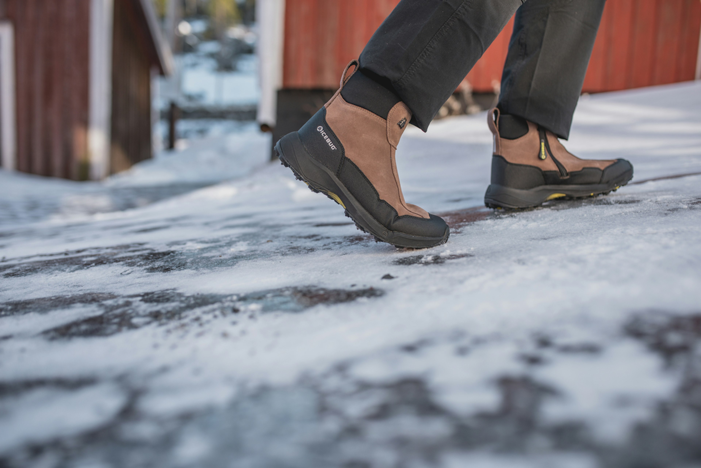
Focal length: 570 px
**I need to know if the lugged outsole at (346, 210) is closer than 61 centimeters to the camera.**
No.

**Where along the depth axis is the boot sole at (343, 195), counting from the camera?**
79.7 centimeters.

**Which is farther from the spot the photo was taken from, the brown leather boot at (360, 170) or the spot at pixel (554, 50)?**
The spot at pixel (554, 50).

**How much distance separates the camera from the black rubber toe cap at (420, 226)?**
79.5 centimeters.

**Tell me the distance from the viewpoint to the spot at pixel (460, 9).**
74.6 centimeters.

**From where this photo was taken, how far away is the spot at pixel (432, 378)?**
47.4 centimeters.

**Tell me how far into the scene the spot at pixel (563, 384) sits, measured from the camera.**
45.1 centimeters.

